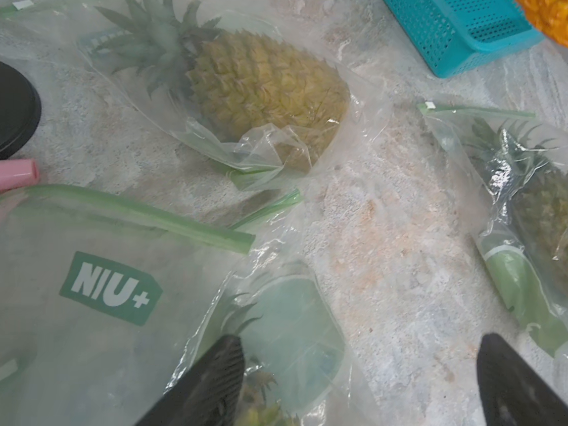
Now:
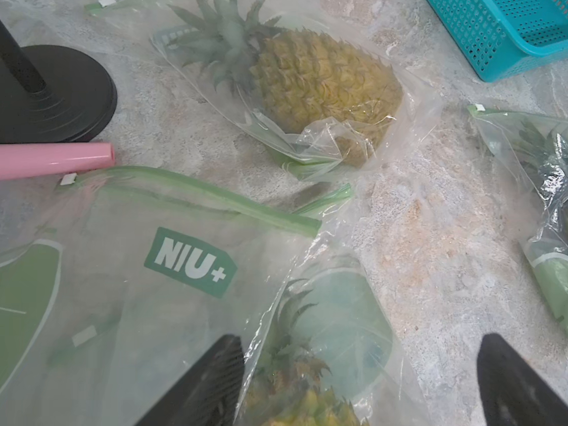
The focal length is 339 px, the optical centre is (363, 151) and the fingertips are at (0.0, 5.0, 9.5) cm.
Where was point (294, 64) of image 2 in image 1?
[232, 69]
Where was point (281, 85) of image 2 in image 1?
[219, 91]
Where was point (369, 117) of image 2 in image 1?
[312, 121]
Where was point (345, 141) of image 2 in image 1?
[287, 147]
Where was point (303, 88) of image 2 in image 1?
[242, 93]
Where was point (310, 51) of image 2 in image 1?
[248, 54]
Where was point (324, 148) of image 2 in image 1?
[263, 156]
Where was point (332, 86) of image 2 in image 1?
[272, 90]
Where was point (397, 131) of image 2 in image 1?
[344, 133]
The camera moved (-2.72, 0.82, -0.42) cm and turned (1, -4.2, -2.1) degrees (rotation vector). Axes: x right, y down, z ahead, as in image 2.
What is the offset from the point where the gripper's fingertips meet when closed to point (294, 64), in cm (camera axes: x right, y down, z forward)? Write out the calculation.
Match in image 1: (232, 69)
Lens distortion: small
Without the rotation = (232, 69) rotated by (-1, 4.2, 2.1) degrees = (263, 73)
Shift in x = 263 − 294 = -31 px
Pixels from centre = 263 − 363 = -100 px
Depth = (focal length × move right − pixels from centre × move ahead) / shift = (339 × (-2.72) − (-100) × (-0.42)) / (-31) = (-922.08 − 42) / (-31) = -964.08 / (-31) = 31.1 cm
Right of the camera ≈ -6.4 cm
Down from the camera ≈ -7.4 cm
From the fingertips = (right, down, depth) − fingertips = (-6.4, -7.4, 31.1) − (0.0, 5.0, 9.5) = (-6.4, -12.4, 21.6) cm
Between the fingers? no
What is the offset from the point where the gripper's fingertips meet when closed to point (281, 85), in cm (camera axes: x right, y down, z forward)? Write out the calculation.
Match in image 1: (219, 91)
Lens distortion: small
Without the rotation = (219, 91) rotated by (-1, 4.2, 2.1) degrees = (250, 94)
Shift in x = 250 − 281 = -31 px
Pixels from centre = 250 − 363 = -113 px
Depth = (focal length × move right − pixels from centre × move ahead) / shift = (339 × (-2.72) − (-113) × (-0.42)) / (-31) = (-922.08 − 47.46) / (-31) = -969.54 / (-31) = 31.3 cm
Right of the camera ≈ -7.6 cm
Down from the camera ≈ -5.7 cm
From the fingertips = (right, down, depth) − fingertips = (-7.6, -5.7, 31.3) − (0.0, 5.0, 9.5) = (-7.6, -10.7, 21.8) cm
Between the fingers? no
